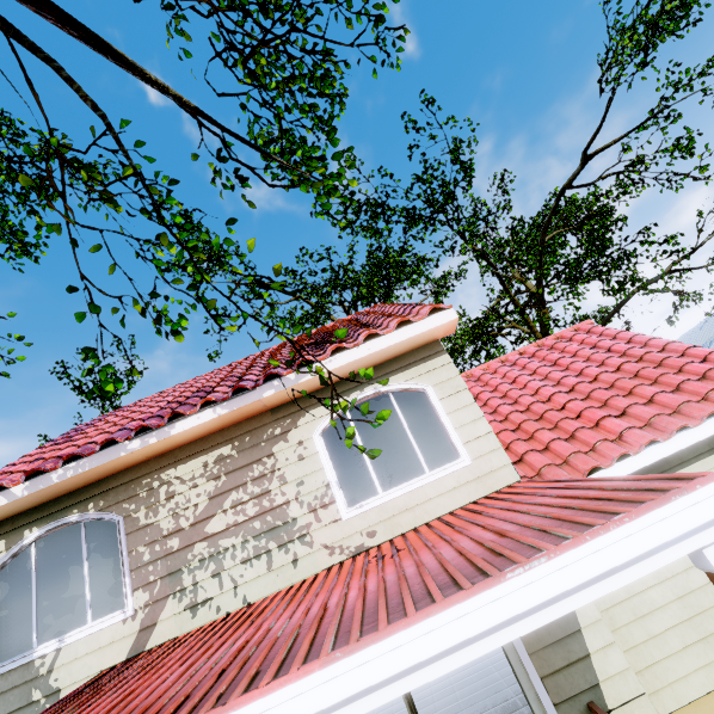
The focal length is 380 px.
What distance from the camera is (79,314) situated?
10.0 feet

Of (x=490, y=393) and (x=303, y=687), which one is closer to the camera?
(x=303, y=687)

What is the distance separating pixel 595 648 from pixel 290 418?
4829mm

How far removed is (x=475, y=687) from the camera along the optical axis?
8.02 meters

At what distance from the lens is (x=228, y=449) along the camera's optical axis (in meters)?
5.90

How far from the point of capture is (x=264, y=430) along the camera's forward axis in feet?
19.6

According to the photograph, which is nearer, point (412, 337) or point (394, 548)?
point (394, 548)

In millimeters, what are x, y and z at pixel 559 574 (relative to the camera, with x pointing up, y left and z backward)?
(-1216, -1126, -2100)

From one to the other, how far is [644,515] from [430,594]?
1345 mm

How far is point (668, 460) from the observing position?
245 inches

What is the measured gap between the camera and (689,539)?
2.20 meters

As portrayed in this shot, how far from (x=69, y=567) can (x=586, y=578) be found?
658 cm

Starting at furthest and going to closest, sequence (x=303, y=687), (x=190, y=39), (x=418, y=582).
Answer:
(x=190, y=39), (x=418, y=582), (x=303, y=687)

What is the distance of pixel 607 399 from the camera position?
714cm

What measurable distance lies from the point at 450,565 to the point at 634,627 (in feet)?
15.7

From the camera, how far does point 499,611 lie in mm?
2053

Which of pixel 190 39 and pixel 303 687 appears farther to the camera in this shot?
pixel 190 39

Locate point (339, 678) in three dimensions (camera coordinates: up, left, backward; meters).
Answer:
(-1.71, 0.09, -1.99)

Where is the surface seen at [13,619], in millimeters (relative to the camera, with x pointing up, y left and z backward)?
(-3614, 4719, -5207)

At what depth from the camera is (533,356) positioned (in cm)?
999

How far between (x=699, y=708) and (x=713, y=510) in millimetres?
5225

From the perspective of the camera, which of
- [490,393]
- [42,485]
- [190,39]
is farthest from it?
[490,393]

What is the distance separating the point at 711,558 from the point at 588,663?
127 inches
